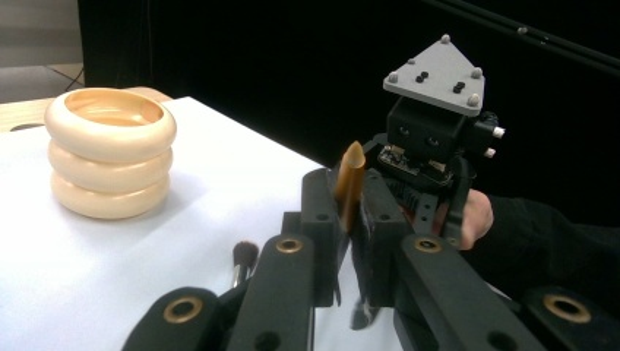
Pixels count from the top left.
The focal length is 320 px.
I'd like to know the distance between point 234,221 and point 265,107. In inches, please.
28.8
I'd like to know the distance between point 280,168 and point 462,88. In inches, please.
13.5
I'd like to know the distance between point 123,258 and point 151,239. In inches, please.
1.2
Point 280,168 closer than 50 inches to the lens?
Yes.
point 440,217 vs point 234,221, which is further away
point 234,221
